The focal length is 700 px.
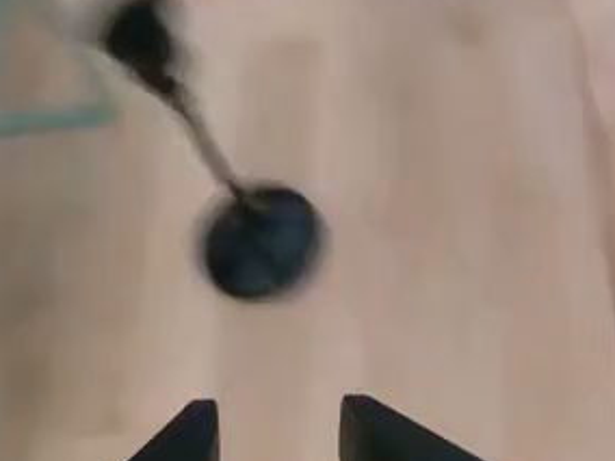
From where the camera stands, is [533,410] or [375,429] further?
[533,410]

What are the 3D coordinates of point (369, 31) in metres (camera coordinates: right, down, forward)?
(0.036, -0.121, 0.452)

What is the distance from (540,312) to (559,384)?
1.39 inches

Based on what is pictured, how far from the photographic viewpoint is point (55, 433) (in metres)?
0.35

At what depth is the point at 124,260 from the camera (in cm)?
40.1

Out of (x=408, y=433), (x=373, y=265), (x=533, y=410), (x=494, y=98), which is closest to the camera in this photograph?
(x=408, y=433)

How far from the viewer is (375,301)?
0.36m

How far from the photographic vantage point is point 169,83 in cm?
25.0

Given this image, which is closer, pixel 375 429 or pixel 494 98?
pixel 375 429

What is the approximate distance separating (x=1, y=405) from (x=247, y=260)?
0.531 ft

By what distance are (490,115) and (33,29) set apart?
333 millimetres

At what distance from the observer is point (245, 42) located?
1.532 ft

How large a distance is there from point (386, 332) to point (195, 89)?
0.21m

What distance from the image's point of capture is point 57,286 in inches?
15.79

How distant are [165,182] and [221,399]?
143 mm

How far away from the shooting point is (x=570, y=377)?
330mm

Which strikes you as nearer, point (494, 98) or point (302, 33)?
point (494, 98)

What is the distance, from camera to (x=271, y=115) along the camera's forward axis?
17.09 inches

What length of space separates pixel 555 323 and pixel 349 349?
0.10 m

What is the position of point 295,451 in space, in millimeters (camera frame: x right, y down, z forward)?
(-6, 106, 332)

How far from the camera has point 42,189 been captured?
1.439ft

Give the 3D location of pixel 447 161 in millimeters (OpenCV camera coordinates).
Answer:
(73, -36, 397)

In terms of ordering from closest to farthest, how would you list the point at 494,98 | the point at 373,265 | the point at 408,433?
the point at 408,433 → the point at 373,265 → the point at 494,98
